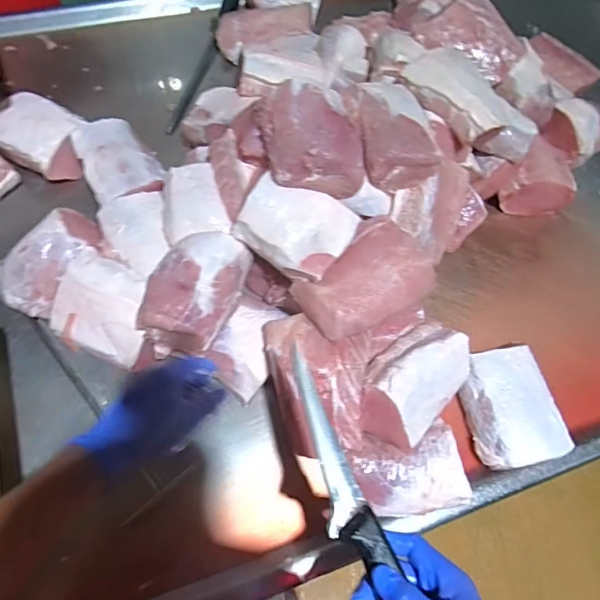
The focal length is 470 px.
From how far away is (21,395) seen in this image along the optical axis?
2.068ft

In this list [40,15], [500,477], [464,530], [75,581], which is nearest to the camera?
[75,581]

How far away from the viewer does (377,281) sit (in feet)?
1.961

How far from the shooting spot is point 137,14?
1.000m

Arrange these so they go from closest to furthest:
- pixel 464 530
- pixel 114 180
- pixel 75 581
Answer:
pixel 75 581 < pixel 114 180 < pixel 464 530

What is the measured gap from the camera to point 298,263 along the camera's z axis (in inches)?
23.72

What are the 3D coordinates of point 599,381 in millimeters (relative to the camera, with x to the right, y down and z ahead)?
(476, 130, 746)

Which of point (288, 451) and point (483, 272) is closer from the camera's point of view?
point (288, 451)

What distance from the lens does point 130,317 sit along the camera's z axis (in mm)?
621

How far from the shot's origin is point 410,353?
0.607 m

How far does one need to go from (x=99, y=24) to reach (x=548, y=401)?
3.553 ft

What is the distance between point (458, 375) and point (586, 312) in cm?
35.3

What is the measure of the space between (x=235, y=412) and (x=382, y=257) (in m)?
0.289

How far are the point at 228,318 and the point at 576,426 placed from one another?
0.538 metres

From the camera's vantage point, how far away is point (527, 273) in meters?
0.818

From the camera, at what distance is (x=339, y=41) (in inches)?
33.45

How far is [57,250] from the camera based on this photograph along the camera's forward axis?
645 millimetres

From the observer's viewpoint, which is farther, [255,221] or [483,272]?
[483,272]

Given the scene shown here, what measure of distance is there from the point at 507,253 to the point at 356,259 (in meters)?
0.339

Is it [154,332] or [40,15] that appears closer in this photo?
[154,332]

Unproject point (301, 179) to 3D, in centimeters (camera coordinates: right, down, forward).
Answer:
(0.2, -15.6, 61.0)

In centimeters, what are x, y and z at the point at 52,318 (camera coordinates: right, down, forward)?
(-34.3, 2.6, 65.0)

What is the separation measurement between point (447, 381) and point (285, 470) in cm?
24.6
